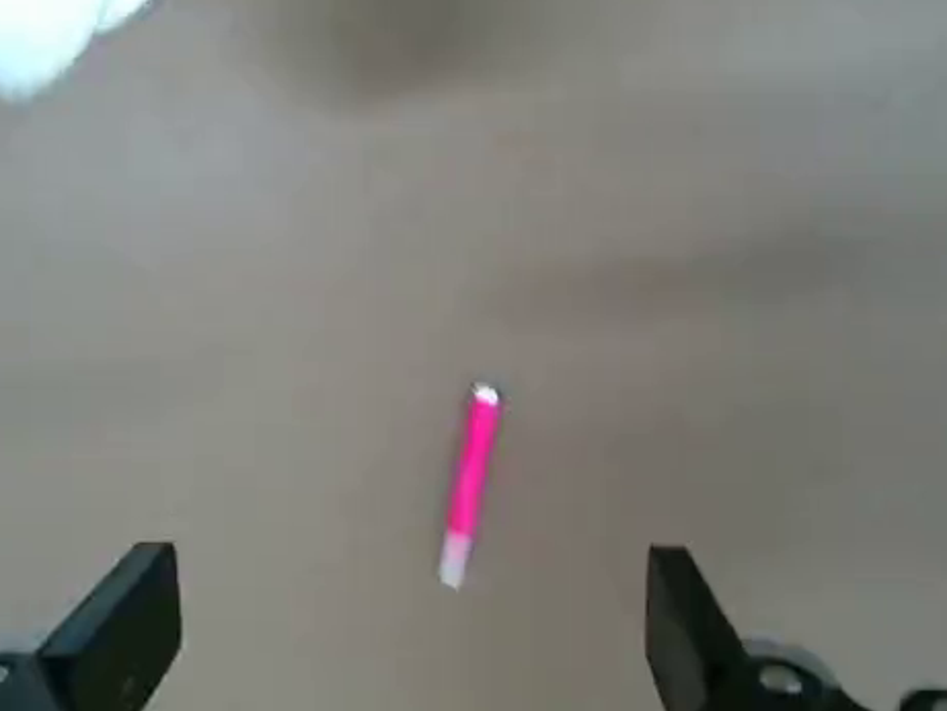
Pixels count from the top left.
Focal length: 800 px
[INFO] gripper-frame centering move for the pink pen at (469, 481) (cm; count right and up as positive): 1, -11
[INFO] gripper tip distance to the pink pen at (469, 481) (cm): 35
